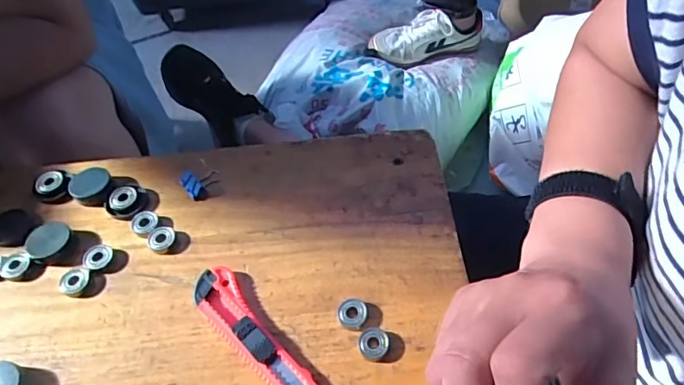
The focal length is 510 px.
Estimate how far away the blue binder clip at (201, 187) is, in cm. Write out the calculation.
Edge pixels: (178, 180), (219, 180)
Real size ≈ 3.5 cm
Size in pixels = 219 - 178 = 41 px
Depth = focal length · real size / size in pixels = 510 · 3.5 / 41 = 43.5 cm
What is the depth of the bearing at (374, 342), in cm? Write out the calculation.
Edge pixels: (374, 327), (374, 361)
Real size ≈ 2.4 cm
Size in pixels = 361 - 327 = 34 px
Depth = focal length · real size / size in pixels = 510 · 2.4 / 34 = 36.0 cm
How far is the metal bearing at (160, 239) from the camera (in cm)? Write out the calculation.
Edge pixels: (147, 239), (175, 239)
Real size ≈ 2.3 cm
Size in pixels = 175 - 147 = 28 px
Depth = focal length · real size / size in pixels = 510 · 2.3 / 28 = 41.9 cm
